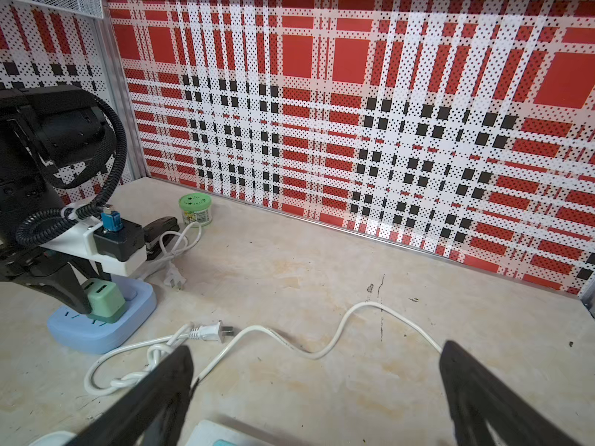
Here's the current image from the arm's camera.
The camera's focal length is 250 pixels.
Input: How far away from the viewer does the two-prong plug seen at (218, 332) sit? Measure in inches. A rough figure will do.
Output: Roughly 13 inches.
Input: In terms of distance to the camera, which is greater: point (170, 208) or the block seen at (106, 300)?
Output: Farther: point (170, 208)
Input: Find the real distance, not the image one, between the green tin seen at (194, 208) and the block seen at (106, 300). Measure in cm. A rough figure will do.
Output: Best guess: 27 centimetres.
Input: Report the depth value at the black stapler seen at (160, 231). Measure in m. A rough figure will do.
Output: That's 0.51 metres.
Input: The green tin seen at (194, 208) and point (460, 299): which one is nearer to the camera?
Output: It looks like point (460, 299) is nearer.
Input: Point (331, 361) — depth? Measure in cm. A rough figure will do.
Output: Estimated at 34 centimetres.
